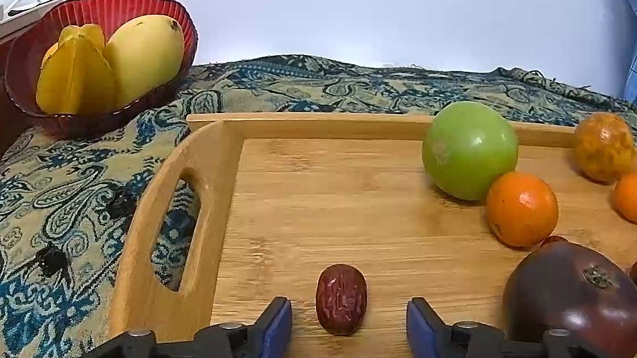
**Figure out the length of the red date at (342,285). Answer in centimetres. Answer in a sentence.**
From one end to the other, the red date at (342,285) is roughly 3.1 centimeters.

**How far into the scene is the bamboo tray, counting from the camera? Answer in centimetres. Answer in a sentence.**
Measured from the camera, the bamboo tray is 25.3 centimeters away.

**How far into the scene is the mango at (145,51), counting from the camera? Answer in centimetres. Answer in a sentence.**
The mango at (145,51) sits 33.4 centimeters from the camera.

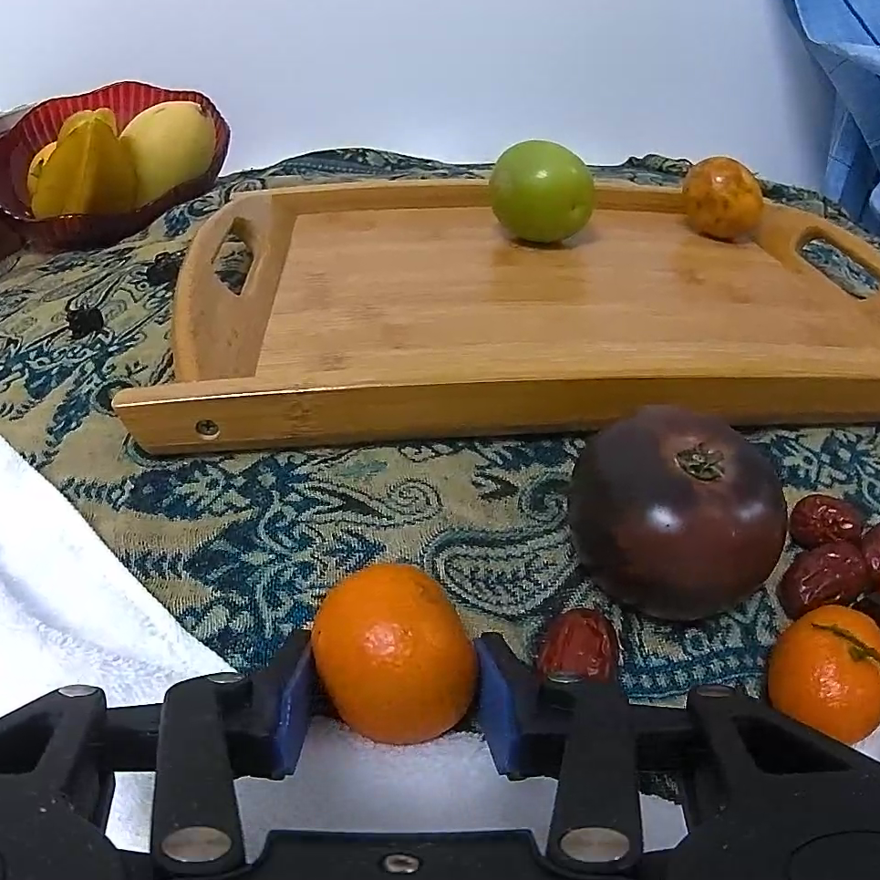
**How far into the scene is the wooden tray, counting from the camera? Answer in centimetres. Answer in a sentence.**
Measured from the camera, the wooden tray is 29.9 centimeters away.

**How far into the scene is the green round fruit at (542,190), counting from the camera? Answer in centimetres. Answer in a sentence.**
The green round fruit at (542,190) sits 33.4 centimeters from the camera.

